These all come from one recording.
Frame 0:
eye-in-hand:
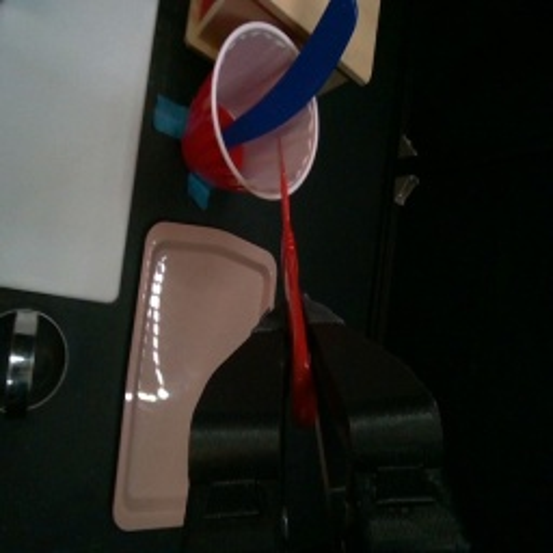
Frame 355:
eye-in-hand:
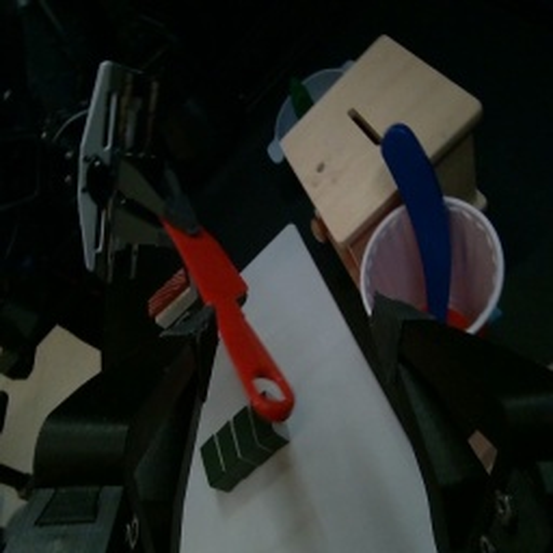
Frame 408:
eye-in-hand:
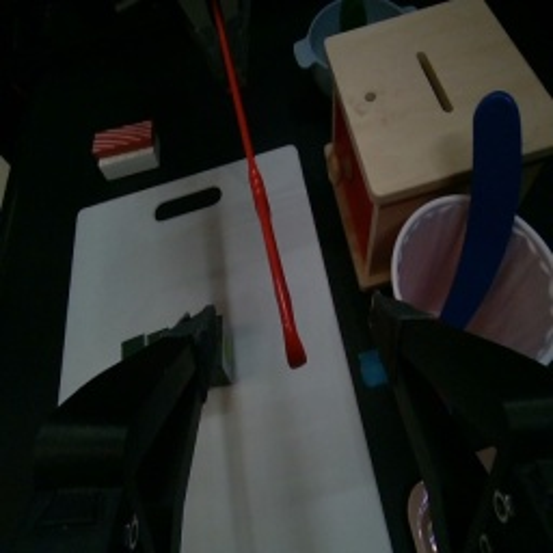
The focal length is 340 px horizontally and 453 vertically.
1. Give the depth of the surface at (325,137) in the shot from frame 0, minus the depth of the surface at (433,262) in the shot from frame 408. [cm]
17.5 cm
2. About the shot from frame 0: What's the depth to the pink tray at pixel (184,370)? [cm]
33.5 cm
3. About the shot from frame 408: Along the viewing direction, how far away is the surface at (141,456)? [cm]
7.9 cm
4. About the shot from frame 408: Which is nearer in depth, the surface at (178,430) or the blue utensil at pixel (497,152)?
The surface at (178,430)
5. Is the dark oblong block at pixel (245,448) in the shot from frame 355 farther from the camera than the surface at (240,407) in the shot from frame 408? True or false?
True
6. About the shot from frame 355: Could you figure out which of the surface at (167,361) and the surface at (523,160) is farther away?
The surface at (523,160)
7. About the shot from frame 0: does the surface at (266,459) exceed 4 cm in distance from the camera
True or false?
True
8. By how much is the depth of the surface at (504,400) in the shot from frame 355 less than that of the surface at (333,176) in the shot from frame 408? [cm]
24.9 cm
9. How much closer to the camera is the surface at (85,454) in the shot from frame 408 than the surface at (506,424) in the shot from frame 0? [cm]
28.8 cm
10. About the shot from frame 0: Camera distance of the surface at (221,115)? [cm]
31.4 cm
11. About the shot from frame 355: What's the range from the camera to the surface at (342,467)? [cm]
33.3 cm
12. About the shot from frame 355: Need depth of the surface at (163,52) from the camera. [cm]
59.6 cm
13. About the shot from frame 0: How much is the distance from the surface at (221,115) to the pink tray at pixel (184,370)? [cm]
18.6 cm
